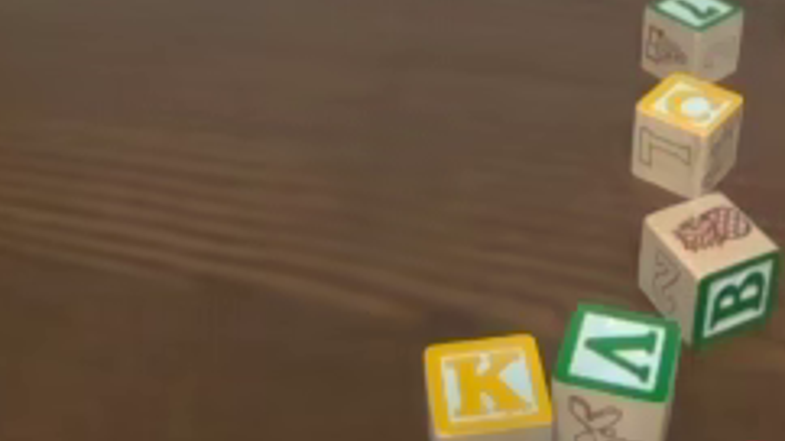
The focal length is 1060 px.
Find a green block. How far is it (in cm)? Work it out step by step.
Position in the image: (621, 345)
Edges: (564, 339), (675, 364)
Apparent span = √((675 - 564)² + (364 - 339)²) = 114 px
True span ≈ 3.0 cm
Distance = focal length · true span / apparent span = 1060 · 3.0 / 114 = 27.9 cm
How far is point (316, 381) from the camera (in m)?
0.312
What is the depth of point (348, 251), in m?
0.360
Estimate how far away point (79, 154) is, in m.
0.410
